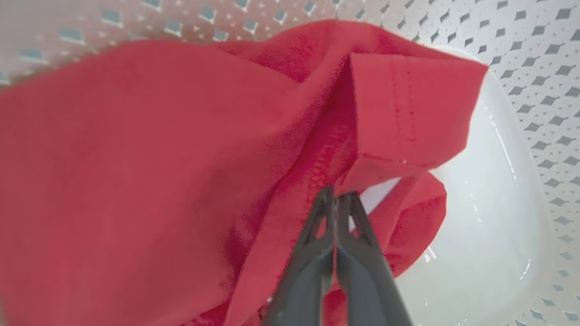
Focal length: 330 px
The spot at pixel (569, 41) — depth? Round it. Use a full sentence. From where the picture was taken, the spot at pixel (569, 41) is about 5 in away.
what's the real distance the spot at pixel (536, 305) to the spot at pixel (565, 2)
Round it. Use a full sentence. The distance of the spot at pixel (536, 305) from the spot at pixel (565, 2) is about 6 in.
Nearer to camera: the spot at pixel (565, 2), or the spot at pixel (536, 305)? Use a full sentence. Between the spot at pixel (565, 2) and the spot at pixel (536, 305), the one closer to the camera is the spot at pixel (565, 2).
